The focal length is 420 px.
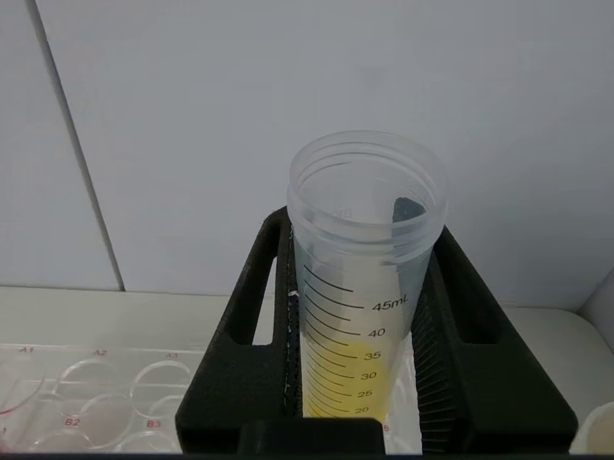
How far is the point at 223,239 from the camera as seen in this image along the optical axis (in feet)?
1.003

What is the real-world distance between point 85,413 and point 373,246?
256 mm

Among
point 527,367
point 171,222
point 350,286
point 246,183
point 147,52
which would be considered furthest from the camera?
point 171,222

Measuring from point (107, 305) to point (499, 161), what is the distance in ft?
1.007

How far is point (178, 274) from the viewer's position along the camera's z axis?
330 mm

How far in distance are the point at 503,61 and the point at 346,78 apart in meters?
0.085

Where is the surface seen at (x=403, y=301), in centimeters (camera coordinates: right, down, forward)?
(2.4, 1.8, 10.2)

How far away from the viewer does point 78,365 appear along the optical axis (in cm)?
28.8

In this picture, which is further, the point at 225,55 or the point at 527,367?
the point at 225,55

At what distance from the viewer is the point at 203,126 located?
246 mm

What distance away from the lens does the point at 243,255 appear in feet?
1.041

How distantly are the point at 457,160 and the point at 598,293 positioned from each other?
8.04 inches

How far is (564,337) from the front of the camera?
13.56 inches

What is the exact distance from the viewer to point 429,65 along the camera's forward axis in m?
0.224

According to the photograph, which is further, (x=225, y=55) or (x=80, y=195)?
(x=80, y=195)

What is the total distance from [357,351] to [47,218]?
26.9 cm

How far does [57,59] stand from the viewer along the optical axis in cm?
21.9

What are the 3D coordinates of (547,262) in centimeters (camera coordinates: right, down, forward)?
(19.4, 2.6, 32.9)

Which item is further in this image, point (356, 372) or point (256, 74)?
point (256, 74)

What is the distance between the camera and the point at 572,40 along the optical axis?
0.217 metres

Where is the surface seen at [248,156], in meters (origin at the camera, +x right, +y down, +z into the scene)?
(-0.036, -0.045, 0.260)

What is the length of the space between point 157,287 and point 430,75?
257mm

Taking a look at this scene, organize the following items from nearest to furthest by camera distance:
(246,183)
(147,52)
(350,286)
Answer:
(350,286)
(147,52)
(246,183)
